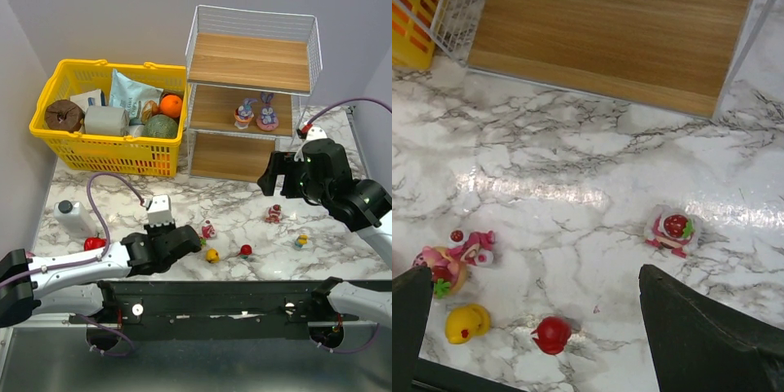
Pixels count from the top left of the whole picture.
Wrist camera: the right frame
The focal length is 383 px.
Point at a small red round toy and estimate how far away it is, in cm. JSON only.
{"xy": [551, 334], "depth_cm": 37.9}
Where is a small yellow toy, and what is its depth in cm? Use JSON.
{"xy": [467, 322], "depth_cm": 40.5}
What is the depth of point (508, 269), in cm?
44.6
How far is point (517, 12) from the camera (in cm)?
44.7
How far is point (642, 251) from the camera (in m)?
0.406
